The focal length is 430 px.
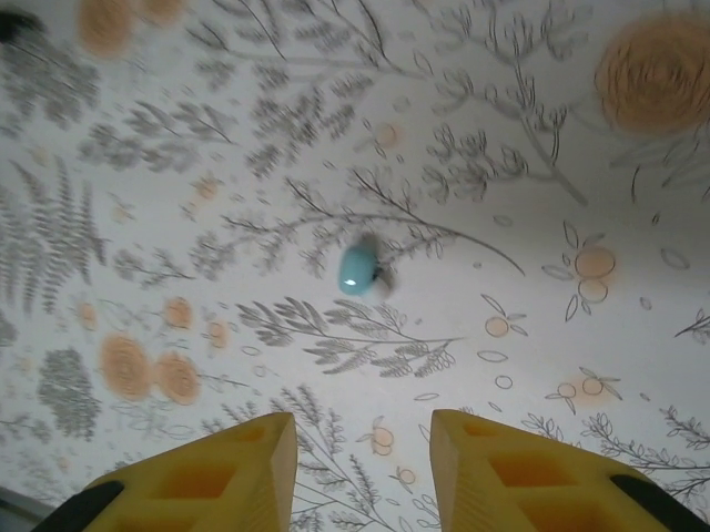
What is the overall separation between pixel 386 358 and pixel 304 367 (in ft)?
0.139

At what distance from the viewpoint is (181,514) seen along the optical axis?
0.059 meters

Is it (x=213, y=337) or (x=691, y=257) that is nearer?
(x=691, y=257)

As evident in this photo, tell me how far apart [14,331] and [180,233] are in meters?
0.168

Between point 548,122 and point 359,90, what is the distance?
2.98 inches

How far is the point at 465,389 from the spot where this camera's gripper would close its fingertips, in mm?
98

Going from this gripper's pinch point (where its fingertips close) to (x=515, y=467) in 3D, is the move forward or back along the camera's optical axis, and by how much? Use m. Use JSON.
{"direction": "back", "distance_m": 0.021}

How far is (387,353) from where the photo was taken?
0.191 m

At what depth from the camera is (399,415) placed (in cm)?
19.2

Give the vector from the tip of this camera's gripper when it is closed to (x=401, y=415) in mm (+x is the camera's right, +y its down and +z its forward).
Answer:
(18, 31, 98)

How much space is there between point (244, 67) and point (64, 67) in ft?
0.407

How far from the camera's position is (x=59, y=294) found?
10.63 inches

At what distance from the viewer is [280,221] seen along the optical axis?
0.666 ft

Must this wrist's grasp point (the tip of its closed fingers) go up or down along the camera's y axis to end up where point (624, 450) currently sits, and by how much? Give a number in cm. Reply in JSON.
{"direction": "down", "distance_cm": 3.3}

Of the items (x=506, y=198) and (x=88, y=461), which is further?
(x=88, y=461)

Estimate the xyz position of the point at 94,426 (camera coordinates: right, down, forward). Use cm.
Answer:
(-16.8, 10.2, 27.3)

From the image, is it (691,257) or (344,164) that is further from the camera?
(344,164)

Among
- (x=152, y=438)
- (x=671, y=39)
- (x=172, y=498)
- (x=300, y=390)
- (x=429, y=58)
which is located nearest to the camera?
(x=172, y=498)

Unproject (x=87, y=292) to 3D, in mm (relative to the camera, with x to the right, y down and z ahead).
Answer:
(-164, 16, 260)

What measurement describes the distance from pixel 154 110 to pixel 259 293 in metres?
0.111

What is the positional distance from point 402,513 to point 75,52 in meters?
0.296

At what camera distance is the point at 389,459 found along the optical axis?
0.197 m

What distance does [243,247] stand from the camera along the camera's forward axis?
0.698 feet

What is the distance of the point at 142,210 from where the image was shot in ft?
0.770

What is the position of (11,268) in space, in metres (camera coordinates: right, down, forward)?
(-0.231, 0.002, 0.285)

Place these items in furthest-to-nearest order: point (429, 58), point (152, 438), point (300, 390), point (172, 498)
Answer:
point (152, 438), point (300, 390), point (429, 58), point (172, 498)

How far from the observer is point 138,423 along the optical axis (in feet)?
0.844
